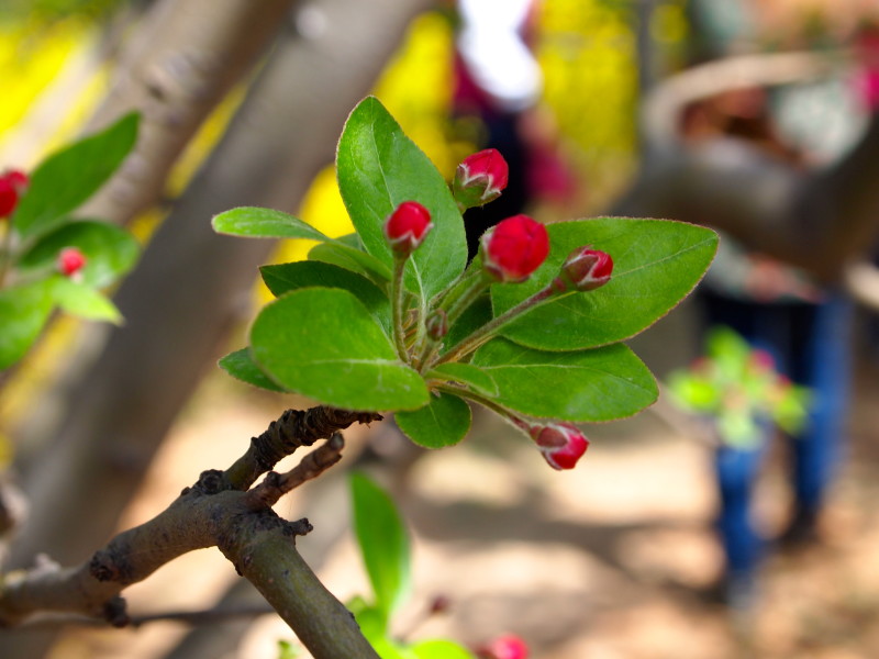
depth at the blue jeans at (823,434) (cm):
408
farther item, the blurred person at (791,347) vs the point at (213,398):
point at (213,398)
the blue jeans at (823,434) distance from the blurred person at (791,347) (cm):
34
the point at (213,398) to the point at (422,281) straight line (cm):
395
